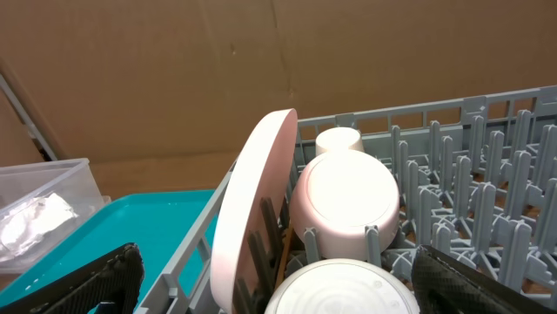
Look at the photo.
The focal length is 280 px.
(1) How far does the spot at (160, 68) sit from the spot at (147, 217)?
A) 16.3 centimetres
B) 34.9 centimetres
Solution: B
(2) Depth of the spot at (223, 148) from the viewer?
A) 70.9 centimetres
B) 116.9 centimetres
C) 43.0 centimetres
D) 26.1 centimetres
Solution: A
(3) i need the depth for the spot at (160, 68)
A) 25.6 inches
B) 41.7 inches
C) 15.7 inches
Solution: A
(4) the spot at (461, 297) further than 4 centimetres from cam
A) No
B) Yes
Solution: B
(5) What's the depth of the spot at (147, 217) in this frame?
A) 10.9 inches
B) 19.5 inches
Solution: B
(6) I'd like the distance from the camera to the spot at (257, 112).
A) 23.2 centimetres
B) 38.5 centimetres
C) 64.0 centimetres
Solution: C
